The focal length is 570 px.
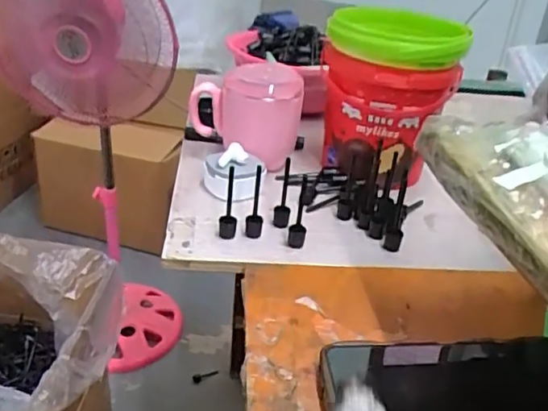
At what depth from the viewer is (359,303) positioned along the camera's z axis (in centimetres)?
40.1

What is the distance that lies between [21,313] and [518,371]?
2.735ft

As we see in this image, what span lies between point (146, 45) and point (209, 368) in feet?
2.32

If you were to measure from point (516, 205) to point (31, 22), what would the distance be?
0.94 meters

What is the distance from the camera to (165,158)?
1.46m

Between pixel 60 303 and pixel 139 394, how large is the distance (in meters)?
0.44

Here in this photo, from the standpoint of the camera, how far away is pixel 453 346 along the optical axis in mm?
358

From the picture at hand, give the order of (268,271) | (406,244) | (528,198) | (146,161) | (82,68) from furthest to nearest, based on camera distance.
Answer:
(146,161) → (82,68) → (406,244) → (268,271) → (528,198)

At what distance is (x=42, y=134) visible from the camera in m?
1.61

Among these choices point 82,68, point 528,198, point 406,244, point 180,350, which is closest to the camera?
point 528,198

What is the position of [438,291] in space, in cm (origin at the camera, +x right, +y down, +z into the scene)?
(12.3, 6.4, 42.2)

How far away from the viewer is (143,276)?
1630 mm

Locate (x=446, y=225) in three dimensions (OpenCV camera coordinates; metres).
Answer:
(0.160, 0.018, 0.527)

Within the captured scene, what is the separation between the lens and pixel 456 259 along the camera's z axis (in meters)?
0.47

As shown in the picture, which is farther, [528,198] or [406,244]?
[406,244]

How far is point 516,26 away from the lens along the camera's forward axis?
1.70 meters

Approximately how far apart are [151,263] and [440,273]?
4.235ft

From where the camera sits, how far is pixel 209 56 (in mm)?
1687

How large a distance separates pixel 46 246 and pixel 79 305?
111mm

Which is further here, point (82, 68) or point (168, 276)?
point (168, 276)

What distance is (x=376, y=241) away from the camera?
1.587 feet

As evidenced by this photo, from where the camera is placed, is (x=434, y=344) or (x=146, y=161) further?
(x=146, y=161)

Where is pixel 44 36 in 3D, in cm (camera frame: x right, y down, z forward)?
(-39.5, -29.1, 97.5)
